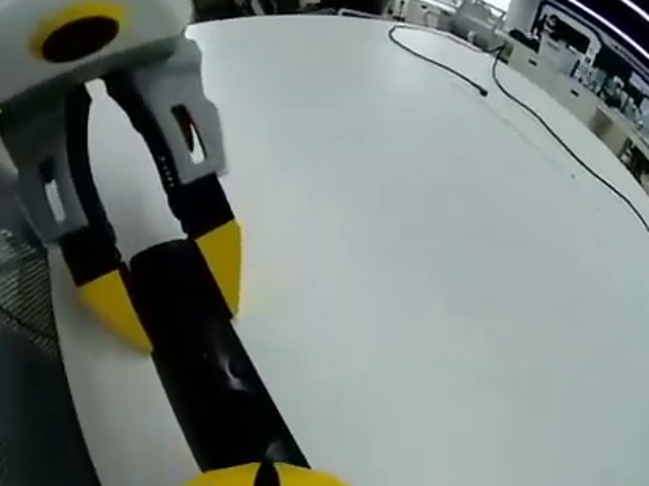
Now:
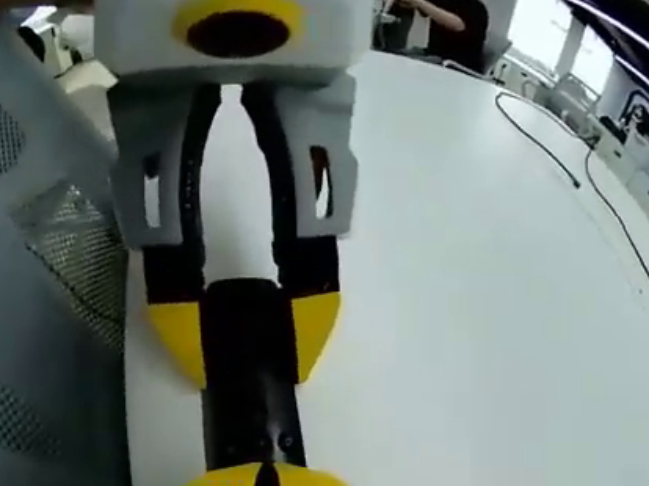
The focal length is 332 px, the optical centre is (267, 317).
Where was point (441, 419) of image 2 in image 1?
[376, 325]
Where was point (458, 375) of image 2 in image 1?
[383, 281]
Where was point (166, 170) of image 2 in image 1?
[59, 169]
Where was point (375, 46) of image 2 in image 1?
[266, 11]
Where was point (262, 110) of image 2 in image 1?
[126, 94]
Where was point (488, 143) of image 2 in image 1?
[382, 73]
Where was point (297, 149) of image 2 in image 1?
[161, 114]
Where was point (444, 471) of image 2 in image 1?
[393, 373]
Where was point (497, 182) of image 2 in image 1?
[395, 105]
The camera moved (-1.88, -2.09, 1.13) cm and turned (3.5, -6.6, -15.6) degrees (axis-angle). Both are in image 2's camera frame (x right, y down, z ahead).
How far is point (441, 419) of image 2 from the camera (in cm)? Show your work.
Same point in image 1: (376, 325)
Lens distortion: too large to triangulate
Depth ~ 15.1 cm
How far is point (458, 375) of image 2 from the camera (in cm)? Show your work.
Same point in image 1: (383, 281)
Lens distortion: too large to triangulate
Depth ~ 16.3 cm
